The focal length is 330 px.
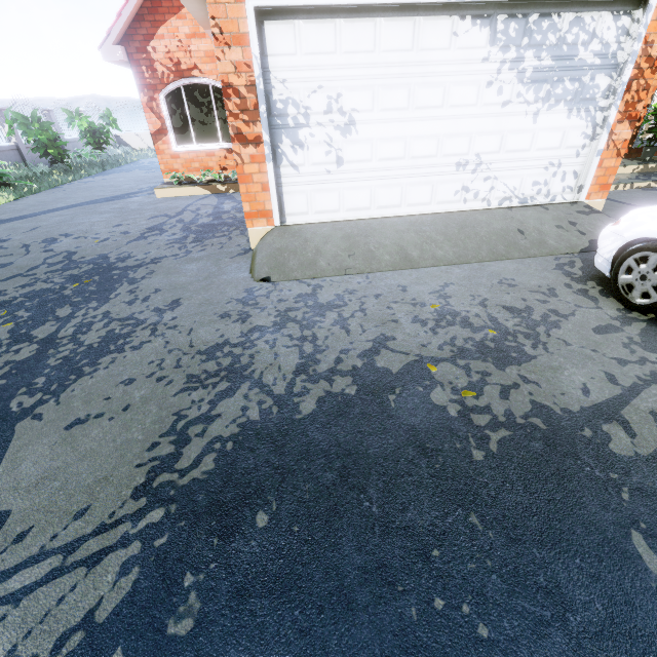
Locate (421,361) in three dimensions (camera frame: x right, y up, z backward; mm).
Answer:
(777, -279, -2746)

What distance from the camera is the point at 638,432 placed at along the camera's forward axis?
6.81ft

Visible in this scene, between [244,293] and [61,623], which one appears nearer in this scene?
[61,623]

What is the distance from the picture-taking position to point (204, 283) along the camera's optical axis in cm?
423

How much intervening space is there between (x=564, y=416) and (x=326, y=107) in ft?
14.8

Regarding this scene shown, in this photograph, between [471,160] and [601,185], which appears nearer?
[471,160]

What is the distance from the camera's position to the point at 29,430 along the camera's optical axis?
2.31 metres

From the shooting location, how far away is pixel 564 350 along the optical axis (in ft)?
9.15

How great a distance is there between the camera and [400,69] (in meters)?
4.32

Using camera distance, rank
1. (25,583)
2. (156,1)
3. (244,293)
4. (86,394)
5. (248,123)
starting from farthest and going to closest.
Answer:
(156,1), (248,123), (244,293), (86,394), (25,583)

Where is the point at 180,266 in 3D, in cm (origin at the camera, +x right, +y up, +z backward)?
(-216, 90, -478)

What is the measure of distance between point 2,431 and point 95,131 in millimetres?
20575

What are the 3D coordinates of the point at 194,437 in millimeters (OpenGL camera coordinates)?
(-894, -730, -2193)

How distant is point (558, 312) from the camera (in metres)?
3.29

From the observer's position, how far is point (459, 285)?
3877 mm

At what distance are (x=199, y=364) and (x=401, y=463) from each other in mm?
1850

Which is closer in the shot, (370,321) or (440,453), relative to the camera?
(440,453)

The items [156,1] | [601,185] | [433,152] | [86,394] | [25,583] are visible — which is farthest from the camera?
[156,1]

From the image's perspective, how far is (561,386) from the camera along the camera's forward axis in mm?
2439

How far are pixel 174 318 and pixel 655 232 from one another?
472 cm

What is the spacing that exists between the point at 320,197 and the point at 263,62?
1.76 meters

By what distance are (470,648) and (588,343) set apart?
8.45 feet

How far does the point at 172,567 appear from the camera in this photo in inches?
61.6
